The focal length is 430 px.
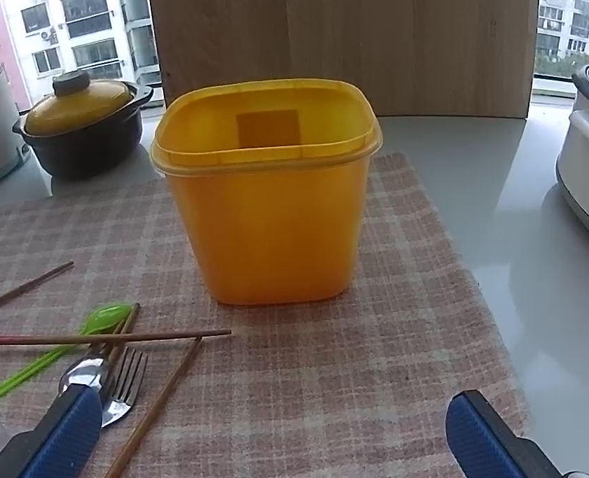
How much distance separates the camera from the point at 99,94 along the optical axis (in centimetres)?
47.5

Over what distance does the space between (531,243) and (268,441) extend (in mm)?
312

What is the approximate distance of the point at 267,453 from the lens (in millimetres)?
244

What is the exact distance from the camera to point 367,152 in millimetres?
246

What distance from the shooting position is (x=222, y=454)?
0.798 feet

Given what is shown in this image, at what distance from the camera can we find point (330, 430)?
0.25 metres

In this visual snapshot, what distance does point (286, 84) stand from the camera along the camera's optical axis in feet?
1.05

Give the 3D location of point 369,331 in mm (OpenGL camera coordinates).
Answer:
(57, -69, -315)

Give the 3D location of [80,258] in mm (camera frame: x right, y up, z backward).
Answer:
(-209, -17, -385)

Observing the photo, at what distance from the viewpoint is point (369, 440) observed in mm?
246

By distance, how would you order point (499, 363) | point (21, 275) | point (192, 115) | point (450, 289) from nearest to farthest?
point (499, 363)
point (192, 115)
point (450, 289)
point (21, 275)

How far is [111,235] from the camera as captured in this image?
0.41 meters

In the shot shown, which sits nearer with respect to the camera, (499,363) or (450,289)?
(499,363)

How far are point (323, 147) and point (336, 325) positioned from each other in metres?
0.14

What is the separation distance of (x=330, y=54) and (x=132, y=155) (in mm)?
296

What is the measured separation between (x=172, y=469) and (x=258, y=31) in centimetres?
50.2

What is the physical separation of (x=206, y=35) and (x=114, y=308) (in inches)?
14.64

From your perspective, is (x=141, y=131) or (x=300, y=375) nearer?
(x=300, y=375)

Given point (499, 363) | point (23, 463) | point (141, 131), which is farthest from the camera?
point (141, 131)

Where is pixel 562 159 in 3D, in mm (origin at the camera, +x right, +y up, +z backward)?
(307, 94, -421)

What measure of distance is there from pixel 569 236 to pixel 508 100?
294 mm

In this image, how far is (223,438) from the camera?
251mm
